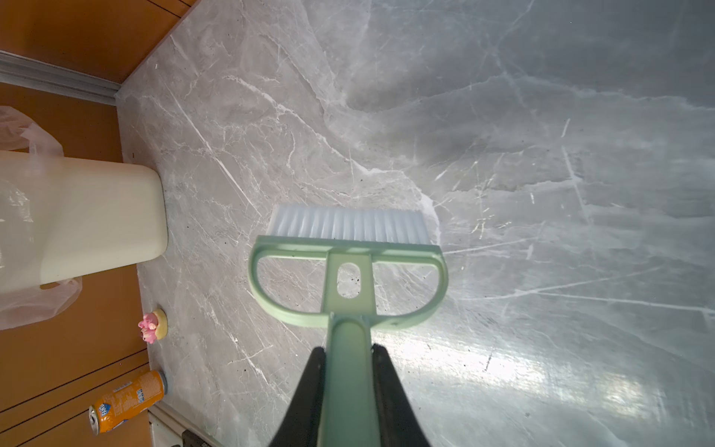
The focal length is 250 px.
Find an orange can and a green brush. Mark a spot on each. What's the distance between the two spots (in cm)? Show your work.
Orange can: pixel (137, 395), depth ≈ 52.8 cm
Green brush: pixel (343, 238), depth ≈ 14.0 cm
Gap in the image plane ≈ 55.8 cm
Depth gap = 52.8 - 14.0 = 38.8 cm
Straight-line distance = sqrt(gap in the image plane^2 + depth gap^2) = sqrt(55.8^2 + 38.8^2) = 68.0 cm
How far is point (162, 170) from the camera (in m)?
0.502
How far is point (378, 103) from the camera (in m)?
0.243
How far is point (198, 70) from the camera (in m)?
0.408
